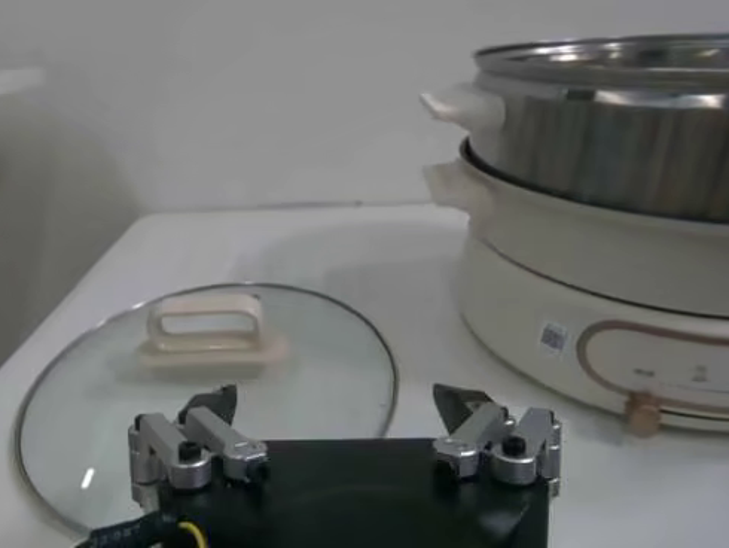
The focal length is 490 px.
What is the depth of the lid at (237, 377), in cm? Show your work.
Actual span: about 28.5 cm
Opposite edges: (14, 451), (375, 332)
Apparent span = sqrt((375 - 14)^2 + (451 - 332)^2) = 380 px
Distance from the camera = focal length * actual span / apparent span = 490 * 28.5 / 380 = 36.8 cm
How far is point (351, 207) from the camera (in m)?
0.71
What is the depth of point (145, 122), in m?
0.67
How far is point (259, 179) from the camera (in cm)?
70.4
